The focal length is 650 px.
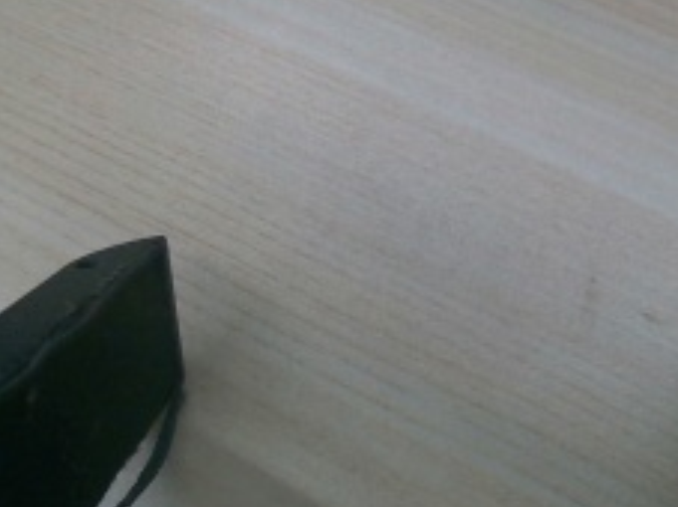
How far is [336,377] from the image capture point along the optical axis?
0.331 ft

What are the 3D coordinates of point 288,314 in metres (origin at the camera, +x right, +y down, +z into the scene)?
(-0.008, 0.010, 0.106)

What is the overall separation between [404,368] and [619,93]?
66mm

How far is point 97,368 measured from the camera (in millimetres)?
71

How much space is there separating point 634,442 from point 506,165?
0.164ft

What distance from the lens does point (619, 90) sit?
0.116 m

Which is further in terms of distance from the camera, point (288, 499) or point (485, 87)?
point (485, 87)

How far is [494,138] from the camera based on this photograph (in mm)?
114

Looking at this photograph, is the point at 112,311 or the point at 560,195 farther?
the point at 560,195

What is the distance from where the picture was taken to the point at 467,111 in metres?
0.117

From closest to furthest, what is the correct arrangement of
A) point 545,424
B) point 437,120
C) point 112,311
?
point 112,311 < point 545,424 < point 437,120

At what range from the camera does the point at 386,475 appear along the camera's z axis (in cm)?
9.5

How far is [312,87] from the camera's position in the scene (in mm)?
123

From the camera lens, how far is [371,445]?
0.096 m

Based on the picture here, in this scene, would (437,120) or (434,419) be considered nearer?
(434,419)

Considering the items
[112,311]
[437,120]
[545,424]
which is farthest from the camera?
[437,120]

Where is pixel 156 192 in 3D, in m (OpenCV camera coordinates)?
(-0.031, -0.011, 0.117)

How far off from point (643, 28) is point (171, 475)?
0.116 meters

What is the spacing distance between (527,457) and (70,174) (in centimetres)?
9.0

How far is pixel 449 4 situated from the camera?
0.128m

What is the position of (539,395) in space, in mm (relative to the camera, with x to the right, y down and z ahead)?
(30, 22, 96)

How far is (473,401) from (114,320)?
0.052 meters
